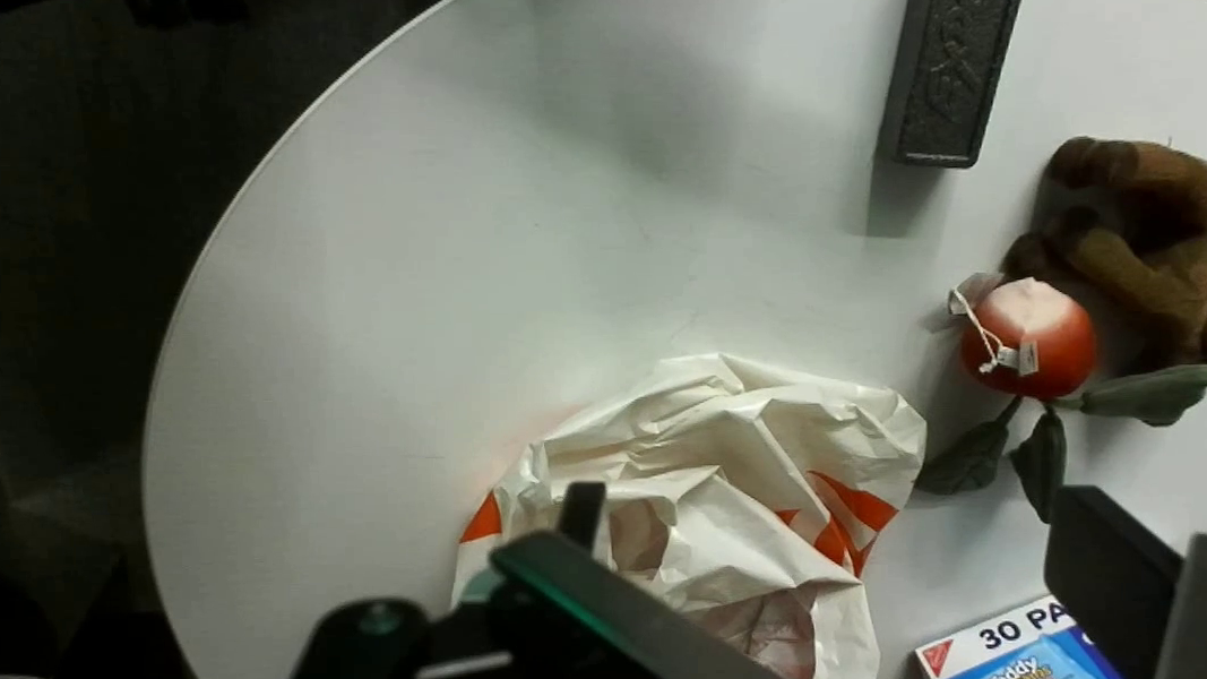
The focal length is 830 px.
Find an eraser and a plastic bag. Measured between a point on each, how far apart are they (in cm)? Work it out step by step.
Eraser: pixel (954, 82), depth ≈ 46.5 cm
Plastic bag: pixel (739, 432), depth ≈ 53.6 cm
Offset across the image ≈ 23.0 cm
Depth offset = 53.6 - 46.5 = 7.1 cm
Distance = √(offset across the image² + depth offset²) = √(23.0² + 7.1²) = 24.1 cm
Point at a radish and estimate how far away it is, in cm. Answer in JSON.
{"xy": [1050, 345], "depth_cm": 50.2}
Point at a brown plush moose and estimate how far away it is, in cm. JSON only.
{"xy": [1174, 229], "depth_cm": 51.7}
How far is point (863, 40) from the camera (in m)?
0.47
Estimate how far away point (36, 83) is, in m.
1.22
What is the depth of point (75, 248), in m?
1.33
